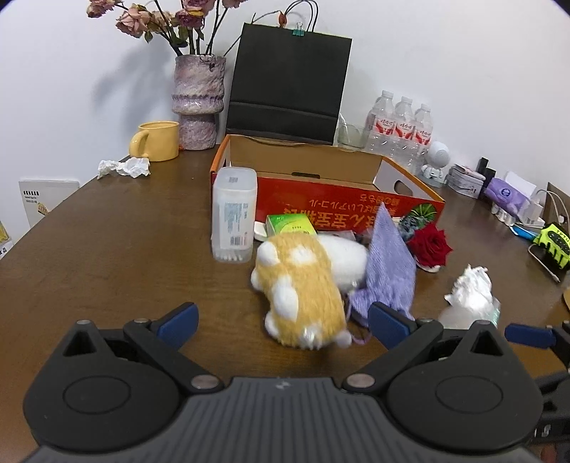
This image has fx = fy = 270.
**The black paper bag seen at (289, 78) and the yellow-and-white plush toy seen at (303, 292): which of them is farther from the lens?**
the black paper bag

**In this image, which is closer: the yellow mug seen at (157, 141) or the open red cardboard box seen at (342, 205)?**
the open red cardboard box

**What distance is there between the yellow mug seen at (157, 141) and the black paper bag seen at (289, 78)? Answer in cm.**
about 31.8 centimeters

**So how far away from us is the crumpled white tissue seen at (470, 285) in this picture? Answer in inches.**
about 9.7 inches

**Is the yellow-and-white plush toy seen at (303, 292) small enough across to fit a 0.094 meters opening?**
yep

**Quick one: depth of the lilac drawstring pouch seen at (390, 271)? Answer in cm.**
about 23.7 centimeters

